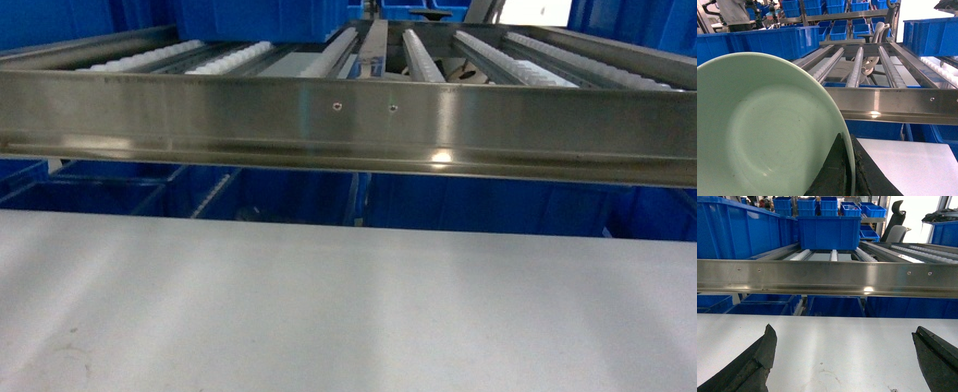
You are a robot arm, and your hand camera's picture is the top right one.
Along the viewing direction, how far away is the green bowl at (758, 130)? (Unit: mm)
about 130 millimetres
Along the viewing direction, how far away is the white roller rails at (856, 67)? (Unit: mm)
about 740 millimetres
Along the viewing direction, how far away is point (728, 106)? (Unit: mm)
about 124 millimetres
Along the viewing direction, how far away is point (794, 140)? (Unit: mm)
about 124 millimetres
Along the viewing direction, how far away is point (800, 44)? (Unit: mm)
about 931 millimetres
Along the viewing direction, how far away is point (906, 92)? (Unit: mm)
about 424 millimetres
